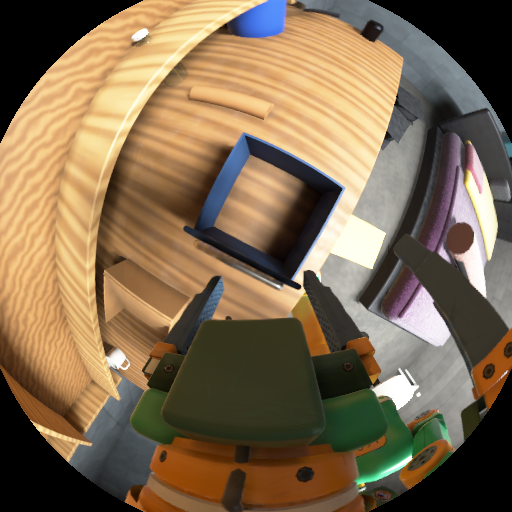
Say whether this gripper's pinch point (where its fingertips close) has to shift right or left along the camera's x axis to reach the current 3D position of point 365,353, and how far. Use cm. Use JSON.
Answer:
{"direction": "right", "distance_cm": 4.3}

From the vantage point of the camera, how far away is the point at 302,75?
23.3cm

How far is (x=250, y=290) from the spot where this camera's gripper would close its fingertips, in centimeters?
22.5

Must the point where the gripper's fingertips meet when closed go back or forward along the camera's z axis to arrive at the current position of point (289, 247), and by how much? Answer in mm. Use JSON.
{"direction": "forward", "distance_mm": 186}

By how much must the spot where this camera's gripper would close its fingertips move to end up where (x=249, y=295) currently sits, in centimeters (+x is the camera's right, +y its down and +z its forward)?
(-2.2, 6.8, 22.1)

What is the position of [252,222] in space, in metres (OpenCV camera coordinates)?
(-0.007, -0.069, 0.344)

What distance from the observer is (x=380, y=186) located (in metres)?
1.048

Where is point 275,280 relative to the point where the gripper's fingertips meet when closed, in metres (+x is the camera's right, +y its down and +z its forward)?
(0.009, -0.004, -0.028)

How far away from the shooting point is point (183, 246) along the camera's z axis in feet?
1.200

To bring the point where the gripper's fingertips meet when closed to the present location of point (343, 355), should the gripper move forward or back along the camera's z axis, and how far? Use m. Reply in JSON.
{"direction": "back", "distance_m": 0.116}

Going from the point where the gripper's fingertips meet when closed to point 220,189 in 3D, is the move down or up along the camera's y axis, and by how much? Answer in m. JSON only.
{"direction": "up", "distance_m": 0.137}

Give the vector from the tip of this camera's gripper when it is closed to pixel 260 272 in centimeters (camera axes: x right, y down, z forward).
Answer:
(-0.3, -1.1, -2.9)

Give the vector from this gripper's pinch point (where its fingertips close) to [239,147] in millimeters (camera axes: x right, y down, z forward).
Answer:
(-33, -195, 59)

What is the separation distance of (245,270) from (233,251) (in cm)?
2.0

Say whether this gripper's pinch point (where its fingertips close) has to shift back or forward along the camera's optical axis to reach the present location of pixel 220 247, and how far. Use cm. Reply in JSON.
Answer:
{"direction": "back", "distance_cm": 2.7}

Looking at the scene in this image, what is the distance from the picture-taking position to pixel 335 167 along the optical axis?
30.0 centimetres

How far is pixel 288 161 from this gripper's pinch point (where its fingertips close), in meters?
0.201

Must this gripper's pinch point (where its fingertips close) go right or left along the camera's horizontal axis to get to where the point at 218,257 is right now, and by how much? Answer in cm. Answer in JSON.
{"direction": "left", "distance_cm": 3.7}

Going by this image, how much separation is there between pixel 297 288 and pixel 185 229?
0.112m

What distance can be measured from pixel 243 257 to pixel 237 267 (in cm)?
1.1
